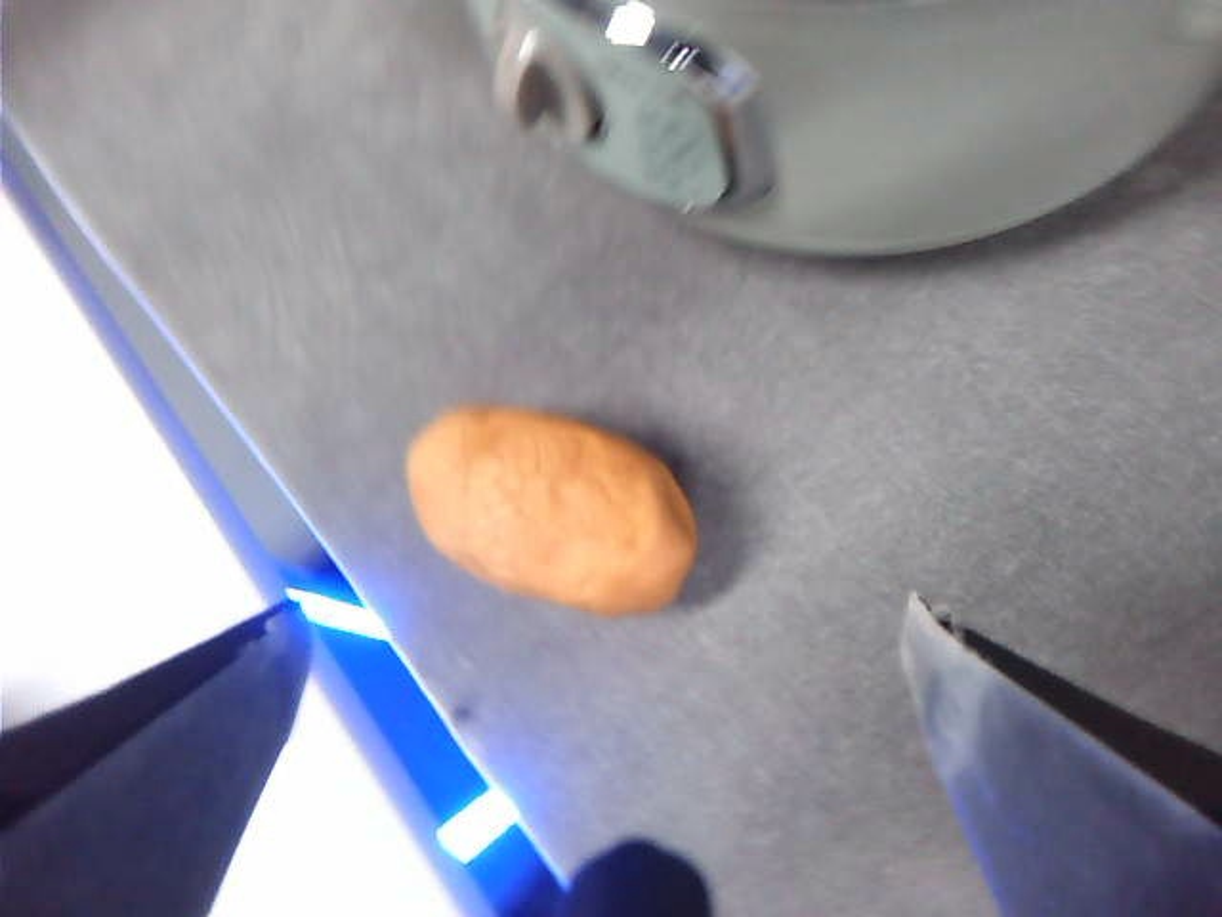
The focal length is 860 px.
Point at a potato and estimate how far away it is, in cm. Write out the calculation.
Position in the image: (545, 505)
Edge pixels: (407, 471), (696, 543)
Apparent size = √((696 - 407)² + (543 - 471)²) = 298 px
Real size ≈ 9.0 cm
Distance = focal length · real size / apparent size = 860 · 9.0 / 298 = 26.0 cm
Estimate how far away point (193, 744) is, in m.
0.089
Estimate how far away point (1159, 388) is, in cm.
27.0
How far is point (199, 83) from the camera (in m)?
0.361
